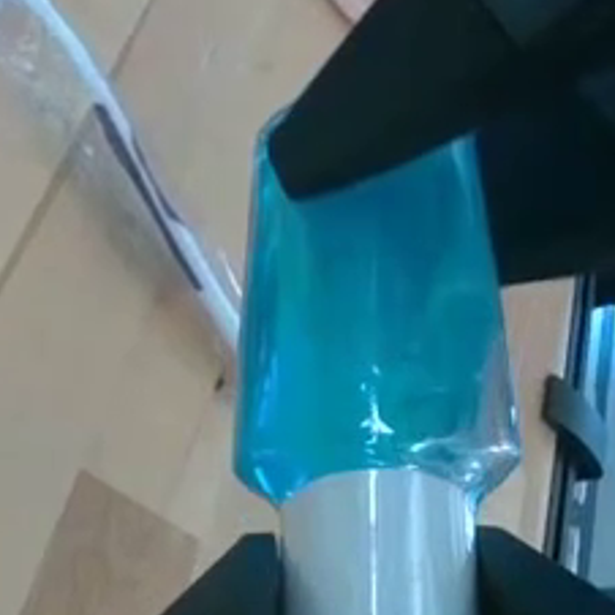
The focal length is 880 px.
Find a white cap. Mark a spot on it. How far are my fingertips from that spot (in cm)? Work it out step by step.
Where the fingertips would meet: pixel (378, 557), depth ≈ 11.0 cm
White cap: pixel (379, 521), depth ≈ 9.2 cm
Ahead = object depth - fingertip depth = 9.2 - 11.0 = -1.8 cm
Right of the fingertips ≈ -0.1 cm
Down from the fingertips ≈ -0.7 cm
Straight-line distance = sqrt(ahead^2 + right^2 + down^2) = sqrt((-1.8)^2 + (-0.1)^2 + (-0.7)^2) = 1.9 cm
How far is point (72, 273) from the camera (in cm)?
24.9
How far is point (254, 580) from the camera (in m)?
0.089
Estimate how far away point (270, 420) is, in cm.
10.8
